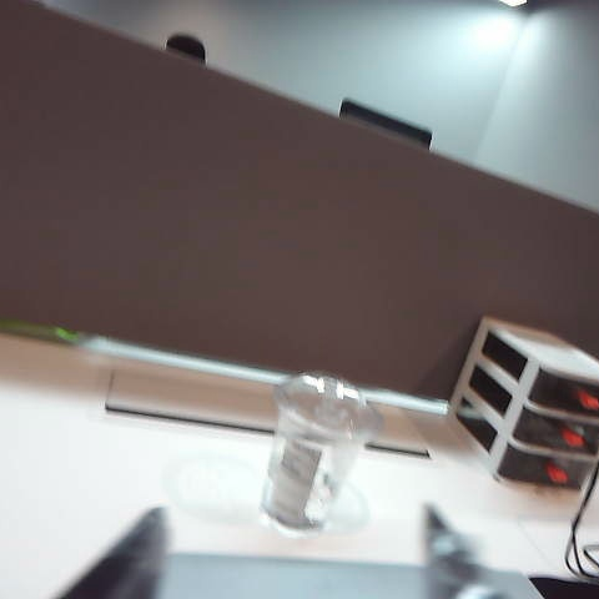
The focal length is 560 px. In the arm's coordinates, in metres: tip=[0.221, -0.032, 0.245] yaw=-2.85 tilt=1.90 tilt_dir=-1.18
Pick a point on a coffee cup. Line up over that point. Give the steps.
Coffee cup: at (310, 456)
Going straight down, the gripper lands: below the image
Gap right in the image: about 0.018 m
Gap up in the image: about 0.330 m
Image right, in the arm's axes = (cos(yaw), sin(yaw)) = (cos(-2.85), sin(-2.85)) = (-0.958, -0.287)
Image up, in the arm's axes = (-sin(yaw), cos(yaw)) = (0.287, -0.958)
Move = gap right * image right + gap up * image up = 0.018 * (-0.958, -0.287) + 0.330 * (0.287, -0.958) = (0.077, -0.321) m
Goal = tip + move = (0.221, -0.032) + (0.077, -0.321) = (0.298, -0.353) m
Length of the move = sqrt(0.077^2 + (-0.321)^2) = 0.330 m
Lined up before the move (within 0.02 m)? 0.330 >= 0.02, so no
